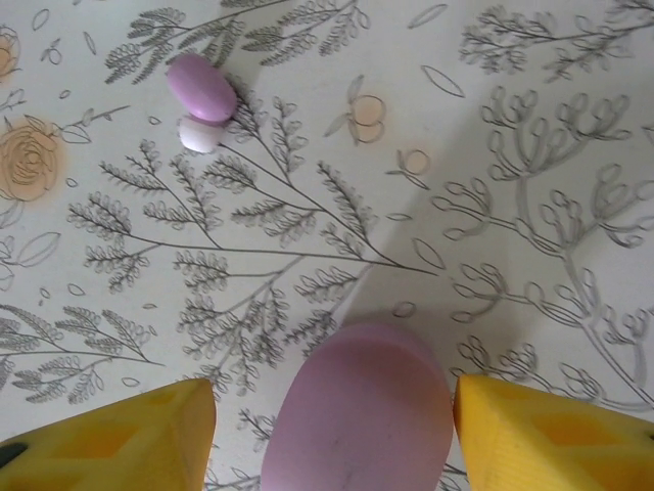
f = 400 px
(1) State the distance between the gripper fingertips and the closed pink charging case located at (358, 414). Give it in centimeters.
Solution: 0.8
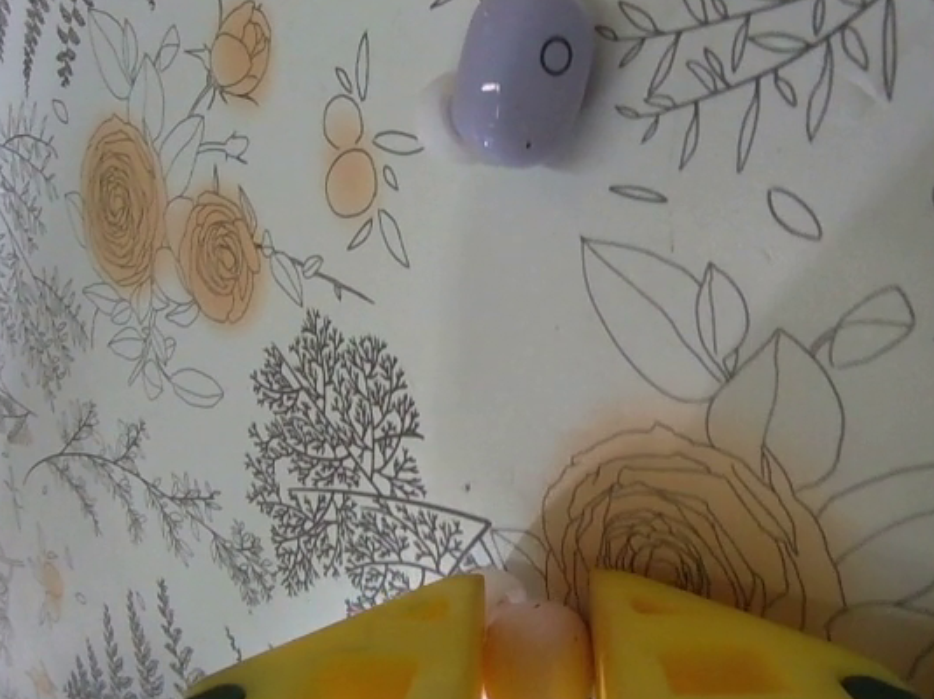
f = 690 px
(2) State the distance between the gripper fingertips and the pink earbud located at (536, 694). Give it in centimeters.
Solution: 1.1
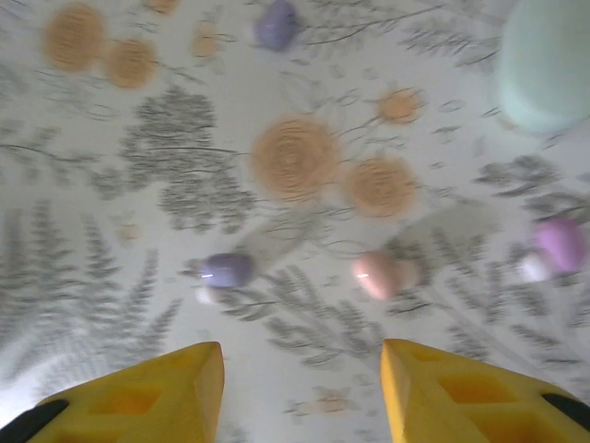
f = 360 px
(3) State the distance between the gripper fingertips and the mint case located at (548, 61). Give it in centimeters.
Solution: 13.6
